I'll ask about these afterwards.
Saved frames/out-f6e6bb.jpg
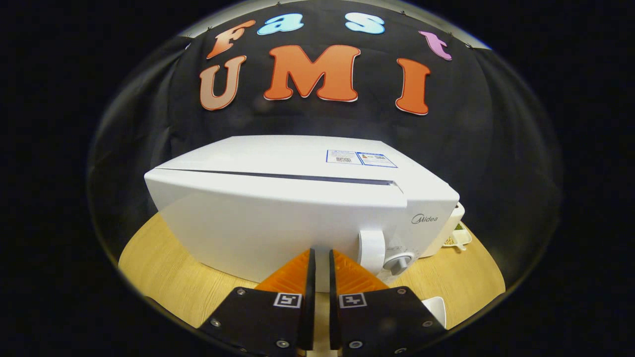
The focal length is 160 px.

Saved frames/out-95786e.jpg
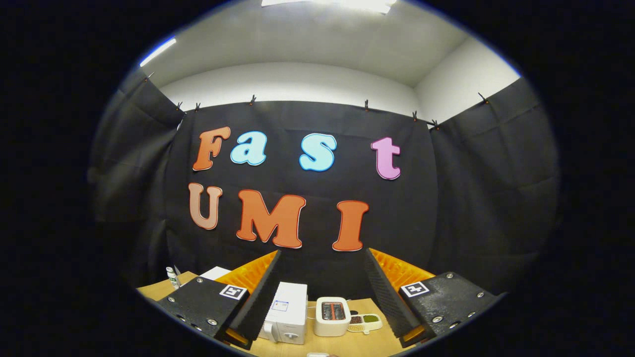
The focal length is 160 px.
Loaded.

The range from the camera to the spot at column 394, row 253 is 713 mm.
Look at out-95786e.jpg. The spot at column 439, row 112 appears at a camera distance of 1415 mm.
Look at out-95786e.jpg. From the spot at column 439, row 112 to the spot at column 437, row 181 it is 1372 mm.
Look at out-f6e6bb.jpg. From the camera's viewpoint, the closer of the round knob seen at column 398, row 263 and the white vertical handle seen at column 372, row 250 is the white vertical handle.
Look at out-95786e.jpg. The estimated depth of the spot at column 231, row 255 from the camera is 705 mm.
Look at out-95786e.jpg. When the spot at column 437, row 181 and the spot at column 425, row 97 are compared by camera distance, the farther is the spot at column 425, row 97.
